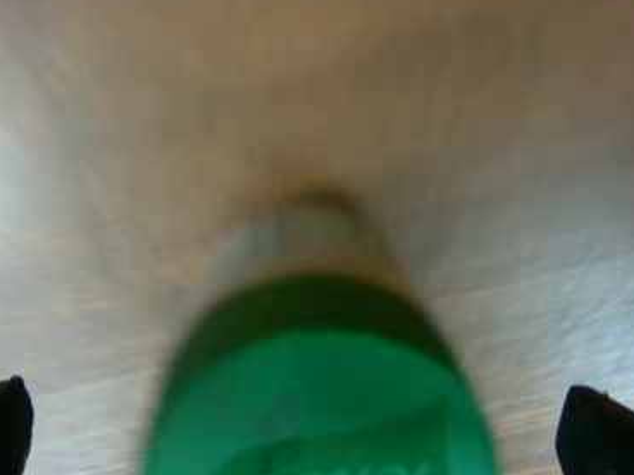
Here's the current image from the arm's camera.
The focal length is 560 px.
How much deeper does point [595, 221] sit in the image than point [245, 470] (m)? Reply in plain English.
Looks like 0.065 metres.
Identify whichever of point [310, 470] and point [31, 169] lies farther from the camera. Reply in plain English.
Looks like point [31, 169].
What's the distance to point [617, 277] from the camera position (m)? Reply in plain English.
Its depth is about 0.184 metres.
